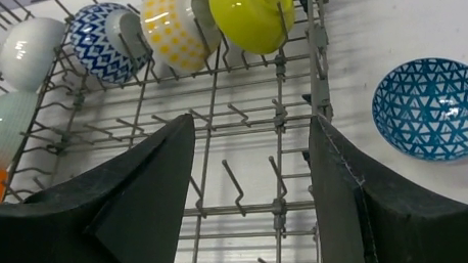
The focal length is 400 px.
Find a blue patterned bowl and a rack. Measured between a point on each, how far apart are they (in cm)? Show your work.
Blue patterned bowl: pixel (435, 105), depth ≈ 44.3 cm
Rack: pixel (247, 256), depth ≈ 41.7 cm
Difference in the image plane ≈ 25.9 cm
Depth difference = 44.3 - 41.7 = 2.6 cm
Distance = sqrt(difference in the image plane^2 + depth difference^2) = sqrt(25.9^2 + 2.6^2) = 26.0 cm
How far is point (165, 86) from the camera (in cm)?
58.2
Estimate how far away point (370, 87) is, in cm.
49.5
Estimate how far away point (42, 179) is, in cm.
54.6
